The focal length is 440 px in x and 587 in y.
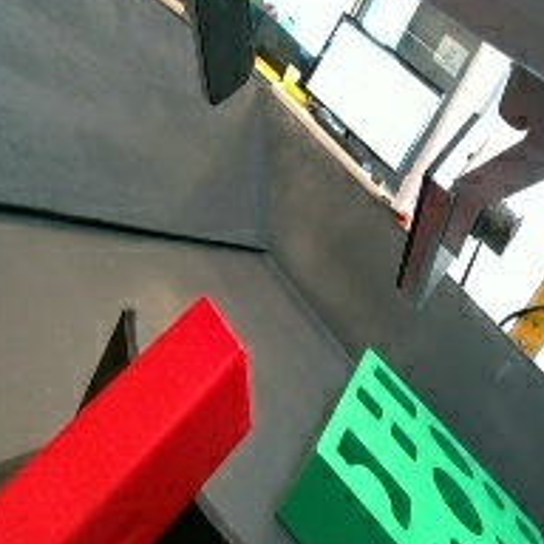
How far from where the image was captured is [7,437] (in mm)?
226

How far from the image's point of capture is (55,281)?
1.067ft

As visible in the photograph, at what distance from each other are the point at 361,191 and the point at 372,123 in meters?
1.860

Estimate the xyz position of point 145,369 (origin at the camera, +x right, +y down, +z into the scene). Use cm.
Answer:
(-4.1, 2.4, 14.8)

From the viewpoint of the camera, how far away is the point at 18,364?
259 millimetres

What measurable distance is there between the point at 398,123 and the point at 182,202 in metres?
2.060

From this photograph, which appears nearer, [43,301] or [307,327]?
[43,301]

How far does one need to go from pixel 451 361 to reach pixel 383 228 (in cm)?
15.9

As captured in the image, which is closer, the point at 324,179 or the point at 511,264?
the point at 324,179

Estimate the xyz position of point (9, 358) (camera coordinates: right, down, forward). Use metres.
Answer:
(-0.149, 0.037, 0.258)

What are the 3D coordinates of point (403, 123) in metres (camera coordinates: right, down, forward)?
(0.710, -0.601, 2.327)

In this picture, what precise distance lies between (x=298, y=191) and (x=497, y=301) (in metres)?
1.975

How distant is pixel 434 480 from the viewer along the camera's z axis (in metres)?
0.406

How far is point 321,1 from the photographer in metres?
4.995

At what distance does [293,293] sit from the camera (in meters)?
0.617

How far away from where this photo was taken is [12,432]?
230 mm

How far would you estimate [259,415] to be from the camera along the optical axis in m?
0.376

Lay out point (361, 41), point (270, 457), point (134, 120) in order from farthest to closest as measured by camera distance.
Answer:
point (361, 41) → point (134, 120) → point (270, 457)

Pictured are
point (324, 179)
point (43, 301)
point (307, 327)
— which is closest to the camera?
point (43, 301)

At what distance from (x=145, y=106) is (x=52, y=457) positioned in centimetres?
38.1

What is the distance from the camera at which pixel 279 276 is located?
2.064ft

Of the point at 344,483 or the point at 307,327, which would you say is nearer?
the point at 344,483

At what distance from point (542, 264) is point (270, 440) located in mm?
2238
